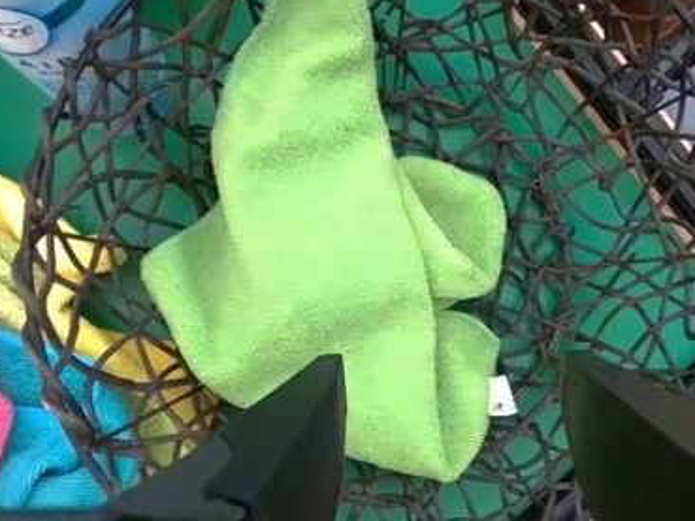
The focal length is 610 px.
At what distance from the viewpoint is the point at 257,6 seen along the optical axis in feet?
1.075

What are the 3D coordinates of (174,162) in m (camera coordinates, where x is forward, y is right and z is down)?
(0.328, -0.089, -0.050)

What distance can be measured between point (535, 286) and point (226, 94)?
192mm

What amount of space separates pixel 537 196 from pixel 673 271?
94mm

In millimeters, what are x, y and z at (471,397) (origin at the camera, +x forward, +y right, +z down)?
(304, 63, 69)

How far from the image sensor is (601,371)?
91 mm

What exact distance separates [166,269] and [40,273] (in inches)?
2.05

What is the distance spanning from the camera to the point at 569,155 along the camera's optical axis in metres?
0.330

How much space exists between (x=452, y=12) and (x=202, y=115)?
0.152 metres

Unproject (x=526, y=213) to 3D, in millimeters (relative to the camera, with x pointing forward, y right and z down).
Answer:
(345, 102, -27)

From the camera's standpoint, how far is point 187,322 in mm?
290

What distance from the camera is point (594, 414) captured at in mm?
87

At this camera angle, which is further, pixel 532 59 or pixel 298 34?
pixel 532 59

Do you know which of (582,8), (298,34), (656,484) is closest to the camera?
(656,484)

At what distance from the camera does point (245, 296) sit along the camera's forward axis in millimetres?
289

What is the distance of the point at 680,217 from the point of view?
0.349 meters

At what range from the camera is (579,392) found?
9.4 cm

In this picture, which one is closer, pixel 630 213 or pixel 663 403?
pixel 663 403

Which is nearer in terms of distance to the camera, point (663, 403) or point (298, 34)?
point (663, 403)

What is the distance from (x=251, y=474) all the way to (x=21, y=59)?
0.237 meters

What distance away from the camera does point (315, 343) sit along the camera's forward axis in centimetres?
26.8

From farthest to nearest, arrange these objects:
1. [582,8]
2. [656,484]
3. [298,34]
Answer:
[582,8] > [298,34] > [656,484]

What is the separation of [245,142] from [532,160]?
163mm
